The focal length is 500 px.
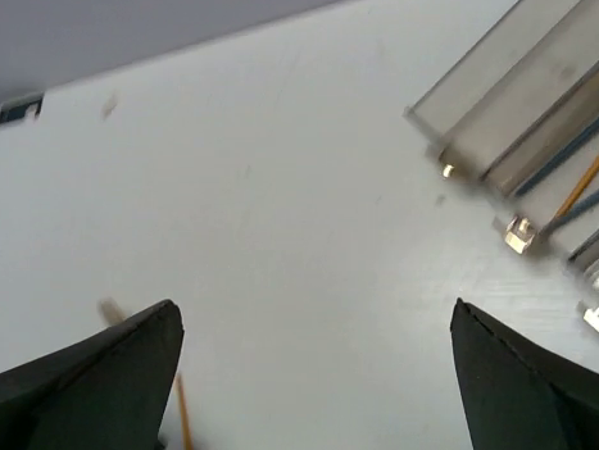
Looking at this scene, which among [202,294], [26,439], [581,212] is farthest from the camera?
[202,294]

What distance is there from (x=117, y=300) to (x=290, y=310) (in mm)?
233

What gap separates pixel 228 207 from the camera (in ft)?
1.73

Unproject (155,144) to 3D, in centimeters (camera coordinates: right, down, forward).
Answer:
(-16.9, -9.5, 61.4)

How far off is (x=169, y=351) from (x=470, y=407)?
0.08 m

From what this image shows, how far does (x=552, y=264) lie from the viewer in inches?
13.78

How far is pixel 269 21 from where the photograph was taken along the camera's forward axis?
0.56 meters

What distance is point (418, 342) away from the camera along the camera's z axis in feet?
1.27

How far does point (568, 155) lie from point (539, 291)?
10.4 centimetres

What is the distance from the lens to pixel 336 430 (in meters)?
0.40

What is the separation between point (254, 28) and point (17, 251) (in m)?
0.44

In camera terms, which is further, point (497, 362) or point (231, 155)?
point (231, 155)

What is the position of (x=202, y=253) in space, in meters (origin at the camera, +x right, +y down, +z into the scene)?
(-0.100, 0.030, 0.530)

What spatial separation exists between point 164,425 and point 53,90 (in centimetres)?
52.3

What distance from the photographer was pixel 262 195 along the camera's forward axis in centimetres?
50.8

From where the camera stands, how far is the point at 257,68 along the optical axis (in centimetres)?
55.8

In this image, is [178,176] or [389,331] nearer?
[389,331]

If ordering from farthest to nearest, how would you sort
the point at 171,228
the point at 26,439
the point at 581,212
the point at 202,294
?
the point at 171,228 > the point at 202,294 > the point at 581,212 > the point at 26,439

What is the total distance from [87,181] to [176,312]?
0.57 m

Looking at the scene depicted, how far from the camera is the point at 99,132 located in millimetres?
679

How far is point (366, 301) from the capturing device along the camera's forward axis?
0.42 m

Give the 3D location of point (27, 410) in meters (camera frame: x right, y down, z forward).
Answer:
(-0.041, 0.028, 0.077)

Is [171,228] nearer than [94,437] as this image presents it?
No
